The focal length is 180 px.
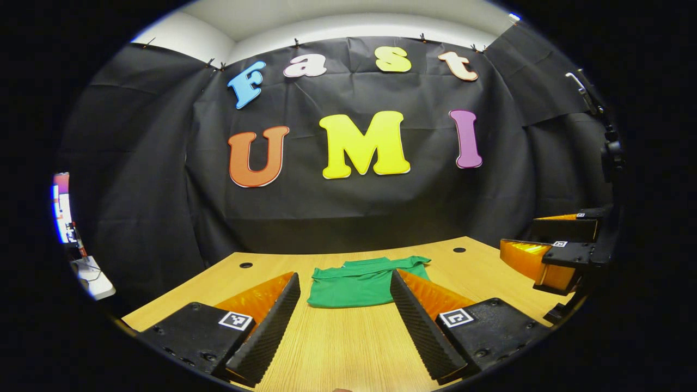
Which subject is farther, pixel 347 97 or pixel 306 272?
pixel 347 97

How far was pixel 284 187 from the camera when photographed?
2.130 ft

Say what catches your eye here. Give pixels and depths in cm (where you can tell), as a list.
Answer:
- green shirt (354,285): 42.6 cm
- wooden table (348,348)

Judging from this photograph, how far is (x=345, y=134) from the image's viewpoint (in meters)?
0.65

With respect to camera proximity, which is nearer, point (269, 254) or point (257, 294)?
point (257, 294)

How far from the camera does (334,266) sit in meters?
0.55

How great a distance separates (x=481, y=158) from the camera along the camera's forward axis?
0.62 m

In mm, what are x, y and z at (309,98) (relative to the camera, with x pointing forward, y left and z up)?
(644, 170, 502)

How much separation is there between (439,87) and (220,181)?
3.828 ft

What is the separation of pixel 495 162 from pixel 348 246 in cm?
80.1

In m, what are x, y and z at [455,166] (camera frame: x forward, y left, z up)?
(0.641, -0.464, 0.156)

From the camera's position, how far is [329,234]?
66.1 cm

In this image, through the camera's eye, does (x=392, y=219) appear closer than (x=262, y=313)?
No

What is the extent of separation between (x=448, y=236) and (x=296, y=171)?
2.407 ft

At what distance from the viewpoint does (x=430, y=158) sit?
649 millimetres

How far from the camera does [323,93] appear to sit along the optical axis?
2.120 ft

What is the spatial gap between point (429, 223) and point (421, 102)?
2.056ft

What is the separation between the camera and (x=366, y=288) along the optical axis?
0.40 m
